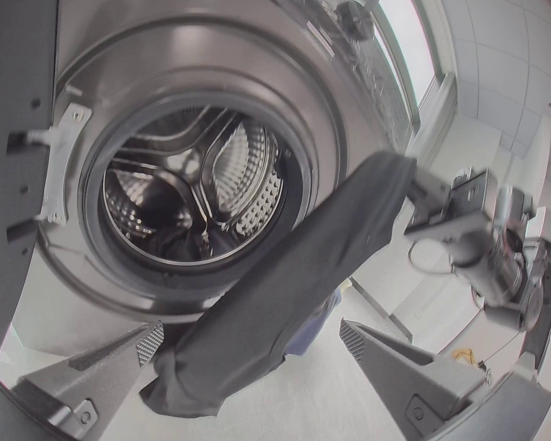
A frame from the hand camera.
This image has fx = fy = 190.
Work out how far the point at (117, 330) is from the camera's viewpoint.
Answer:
Roughly 23.5 centimetres
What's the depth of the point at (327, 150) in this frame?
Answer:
Roughly 27.5 centimetres
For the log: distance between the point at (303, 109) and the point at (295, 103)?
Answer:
Roughly 1.4 centimetres
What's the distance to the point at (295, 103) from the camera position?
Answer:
Roughly 21.1 centimetres
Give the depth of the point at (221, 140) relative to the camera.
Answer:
Roughly 45.1 centimetres
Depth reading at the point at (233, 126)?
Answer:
Roughly 45.8 centimetres
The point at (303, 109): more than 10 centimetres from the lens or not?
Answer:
Yep
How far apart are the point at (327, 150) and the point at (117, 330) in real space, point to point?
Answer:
Roughly 47.2 centimetres
